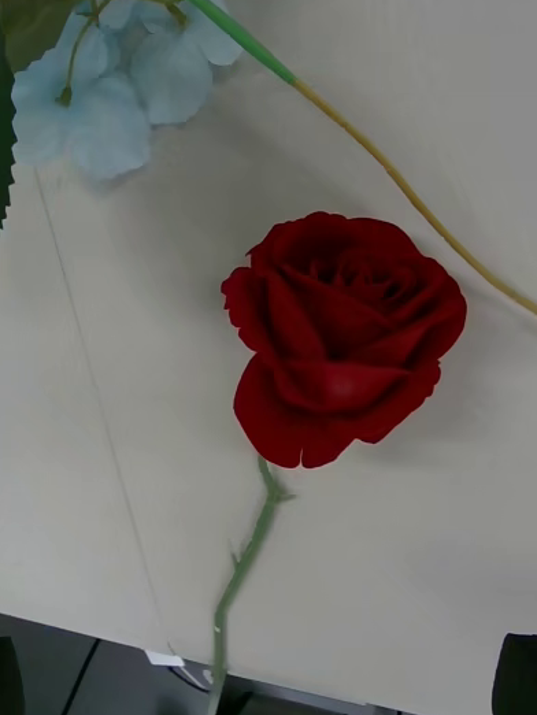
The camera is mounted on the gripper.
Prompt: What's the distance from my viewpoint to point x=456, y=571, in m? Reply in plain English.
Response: Depth: 0.254 meters.

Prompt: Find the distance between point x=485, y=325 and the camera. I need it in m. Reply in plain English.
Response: 0.212 meters.

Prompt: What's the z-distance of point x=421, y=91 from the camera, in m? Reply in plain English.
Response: Looks like 0.195 meters.

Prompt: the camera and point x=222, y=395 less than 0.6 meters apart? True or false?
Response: True

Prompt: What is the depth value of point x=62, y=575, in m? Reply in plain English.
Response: Point x=62, y=575 sits about 0.372 meters away.

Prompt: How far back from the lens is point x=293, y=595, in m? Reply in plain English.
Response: 0.297 meters from the camera.

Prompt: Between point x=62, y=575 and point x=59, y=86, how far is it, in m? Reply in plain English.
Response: 0.315 meters or so.

